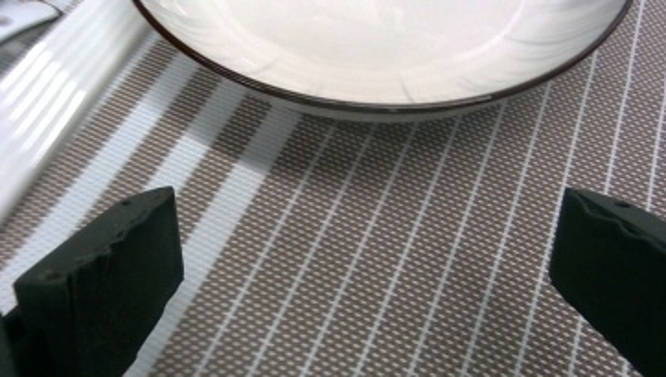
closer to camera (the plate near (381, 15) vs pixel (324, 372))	pixel (324, 372)
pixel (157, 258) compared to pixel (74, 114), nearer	pixel (157, 258)
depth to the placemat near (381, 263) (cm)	11.9
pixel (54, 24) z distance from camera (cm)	15.3
